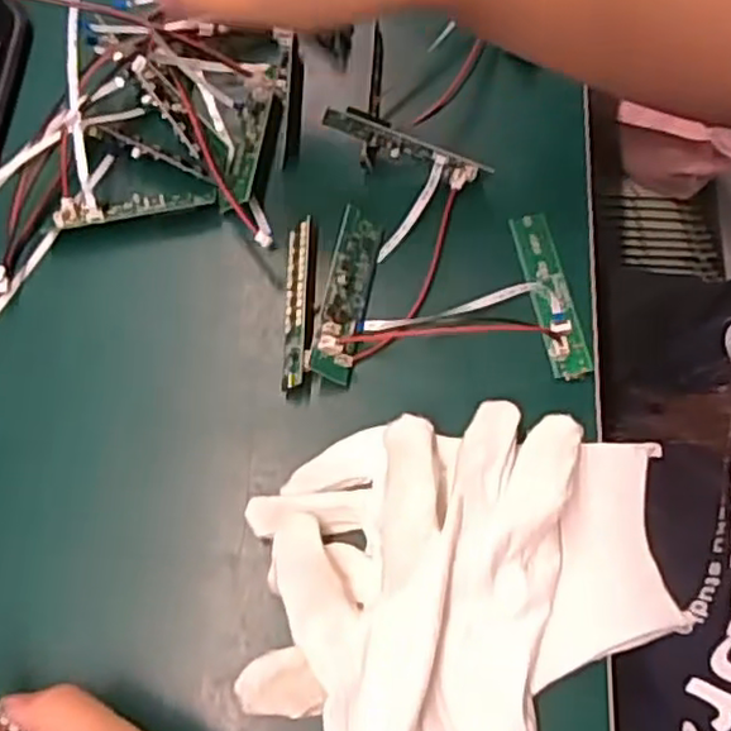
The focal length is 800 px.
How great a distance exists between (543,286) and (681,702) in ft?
0.594

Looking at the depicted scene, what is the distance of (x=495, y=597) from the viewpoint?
31.3 cm

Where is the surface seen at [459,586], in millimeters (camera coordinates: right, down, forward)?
(37, 86, 312)

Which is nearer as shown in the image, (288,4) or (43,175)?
(288,4)

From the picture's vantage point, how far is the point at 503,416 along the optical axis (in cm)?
33.5

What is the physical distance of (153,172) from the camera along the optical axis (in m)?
0.399

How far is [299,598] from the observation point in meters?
0.310

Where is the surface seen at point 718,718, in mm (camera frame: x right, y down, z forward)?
(119, 119, 268)

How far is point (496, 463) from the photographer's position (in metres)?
0.321

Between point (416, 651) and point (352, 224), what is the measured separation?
0.627ft

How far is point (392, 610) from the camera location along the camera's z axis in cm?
30.8

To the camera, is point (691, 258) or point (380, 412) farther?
point (691, 258)

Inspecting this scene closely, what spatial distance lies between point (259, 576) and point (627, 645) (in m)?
0.149

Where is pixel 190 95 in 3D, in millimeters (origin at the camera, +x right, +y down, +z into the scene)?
(-86, -133, 392)

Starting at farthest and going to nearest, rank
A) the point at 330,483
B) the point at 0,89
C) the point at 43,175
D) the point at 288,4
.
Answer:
the point at 0,89, the point at 43,175, the point at 330,483, the point at 288,4

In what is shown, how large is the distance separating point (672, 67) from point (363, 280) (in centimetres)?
16.0

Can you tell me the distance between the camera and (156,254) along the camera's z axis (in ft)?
1.288

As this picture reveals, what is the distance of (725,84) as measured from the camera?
1.103 feet

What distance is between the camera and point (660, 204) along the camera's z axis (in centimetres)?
100.6

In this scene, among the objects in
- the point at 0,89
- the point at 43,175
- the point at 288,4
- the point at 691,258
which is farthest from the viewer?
the point at 691,258

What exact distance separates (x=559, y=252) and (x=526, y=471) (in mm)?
118

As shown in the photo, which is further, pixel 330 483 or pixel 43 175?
pixel 43 175

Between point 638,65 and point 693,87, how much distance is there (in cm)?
2.8
